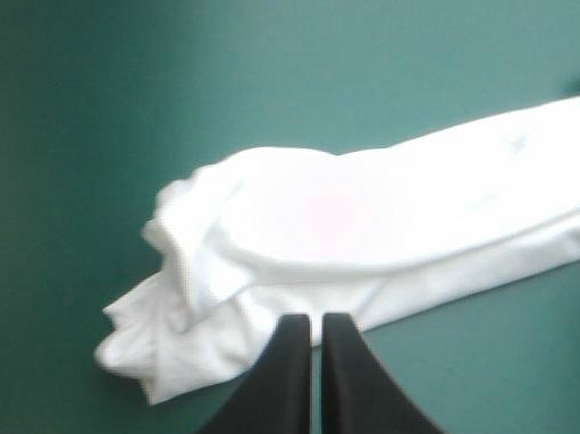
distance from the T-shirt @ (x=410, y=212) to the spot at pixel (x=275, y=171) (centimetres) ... 9.1
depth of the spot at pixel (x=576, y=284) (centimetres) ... 36.4
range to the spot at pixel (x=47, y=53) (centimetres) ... 40.9
